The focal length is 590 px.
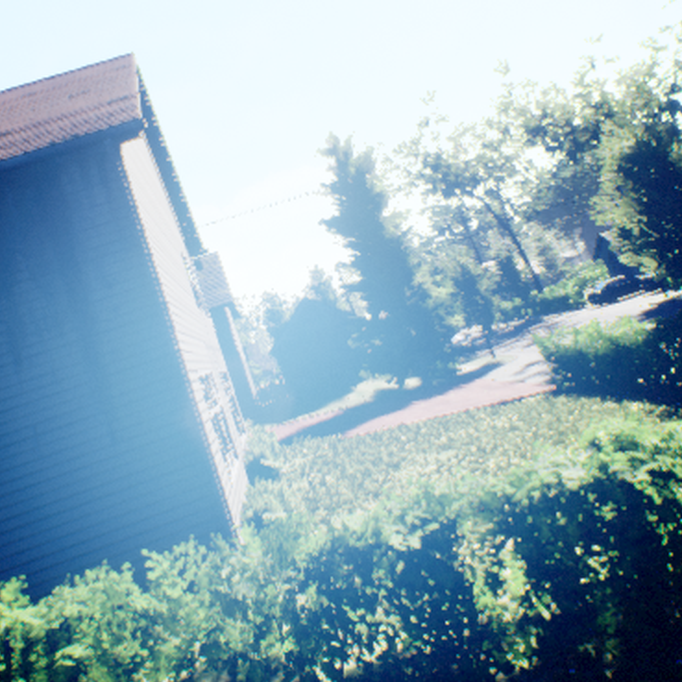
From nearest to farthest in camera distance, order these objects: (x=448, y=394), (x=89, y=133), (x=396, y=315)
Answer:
1. (x=89, y=133)
2. (x=448, y=394)
3. (x=396, y=315)

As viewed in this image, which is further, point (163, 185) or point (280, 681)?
point (163, 185)

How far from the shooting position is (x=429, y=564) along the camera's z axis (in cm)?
557

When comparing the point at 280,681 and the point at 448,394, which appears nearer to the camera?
the point at 280,681

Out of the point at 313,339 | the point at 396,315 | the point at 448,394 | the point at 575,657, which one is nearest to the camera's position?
the point at 575,657

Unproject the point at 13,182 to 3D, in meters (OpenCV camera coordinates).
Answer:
(-5.33, -2.58, 8.88)

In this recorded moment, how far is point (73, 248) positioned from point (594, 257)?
5938 centimetres

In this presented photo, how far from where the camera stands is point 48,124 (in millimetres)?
9872

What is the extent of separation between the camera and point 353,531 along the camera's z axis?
5.82 m

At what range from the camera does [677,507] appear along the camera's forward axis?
19.8 ft

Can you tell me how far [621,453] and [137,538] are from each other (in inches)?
261

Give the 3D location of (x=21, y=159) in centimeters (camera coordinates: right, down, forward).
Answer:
(-501, -283, 849)

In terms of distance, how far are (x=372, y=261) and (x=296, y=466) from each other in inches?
702

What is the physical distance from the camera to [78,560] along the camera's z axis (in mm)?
8874

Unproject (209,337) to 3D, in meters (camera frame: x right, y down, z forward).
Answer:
(-3.60, -0.17, 15.99)

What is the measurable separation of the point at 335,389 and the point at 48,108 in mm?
26197

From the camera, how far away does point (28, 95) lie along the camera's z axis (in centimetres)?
1264

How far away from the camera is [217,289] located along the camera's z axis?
38.0 meters

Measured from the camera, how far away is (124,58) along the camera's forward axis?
1396 cm

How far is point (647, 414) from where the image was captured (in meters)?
14.0

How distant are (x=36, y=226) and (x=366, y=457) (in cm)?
876

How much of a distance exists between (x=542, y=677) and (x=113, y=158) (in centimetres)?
834

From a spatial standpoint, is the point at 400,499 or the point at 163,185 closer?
the point at 400,499
